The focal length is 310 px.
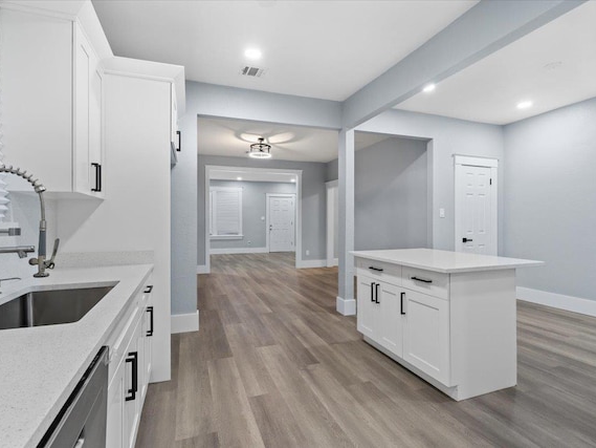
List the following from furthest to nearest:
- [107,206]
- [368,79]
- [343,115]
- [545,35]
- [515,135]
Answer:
1. [515,135]
2. [343,115]
3. [368,79]
4. [545,35]
5. [107,206]

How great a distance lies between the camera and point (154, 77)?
2240mm

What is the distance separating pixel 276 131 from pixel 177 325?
3.40 meters

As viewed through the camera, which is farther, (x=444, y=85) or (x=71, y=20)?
(x=444, y=85)

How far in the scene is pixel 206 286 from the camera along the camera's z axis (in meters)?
5.61

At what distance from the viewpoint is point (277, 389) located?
222cm

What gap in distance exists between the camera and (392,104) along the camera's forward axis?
3.30 meters

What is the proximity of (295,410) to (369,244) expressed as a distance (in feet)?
15.7

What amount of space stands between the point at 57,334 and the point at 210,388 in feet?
5.14

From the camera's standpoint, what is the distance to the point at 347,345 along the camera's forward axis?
9.84 ft

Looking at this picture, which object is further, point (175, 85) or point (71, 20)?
point (175, 85)

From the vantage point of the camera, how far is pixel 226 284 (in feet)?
19.0

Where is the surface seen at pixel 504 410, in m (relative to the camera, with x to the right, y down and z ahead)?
(1.30, 1.17, 1.97)

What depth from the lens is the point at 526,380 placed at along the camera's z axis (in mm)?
2342

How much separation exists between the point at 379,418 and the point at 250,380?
963mm

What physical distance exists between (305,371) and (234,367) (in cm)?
58

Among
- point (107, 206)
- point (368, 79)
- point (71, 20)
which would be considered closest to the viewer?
point (71, 20)

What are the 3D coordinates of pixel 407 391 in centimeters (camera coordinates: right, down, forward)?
(77, 117, 219)

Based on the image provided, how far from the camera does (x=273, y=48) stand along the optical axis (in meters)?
2.85

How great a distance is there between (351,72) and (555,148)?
323 cm

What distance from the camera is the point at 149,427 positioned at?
1.81 m

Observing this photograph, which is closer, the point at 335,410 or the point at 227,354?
the point at 335,410

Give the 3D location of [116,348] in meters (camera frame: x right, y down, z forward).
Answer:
(-0.67, 0.46, 1.15)
